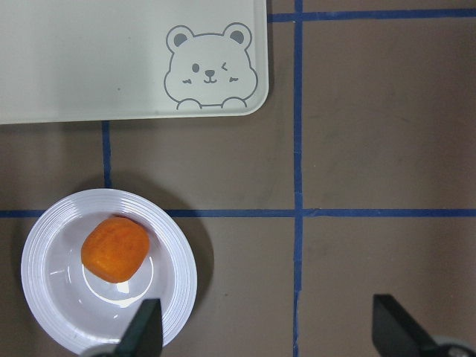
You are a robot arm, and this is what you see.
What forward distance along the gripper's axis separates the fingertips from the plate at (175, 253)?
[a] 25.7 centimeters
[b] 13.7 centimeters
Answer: a
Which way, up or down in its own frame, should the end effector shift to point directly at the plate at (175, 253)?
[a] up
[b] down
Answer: b
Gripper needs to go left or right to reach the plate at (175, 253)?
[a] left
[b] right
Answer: a
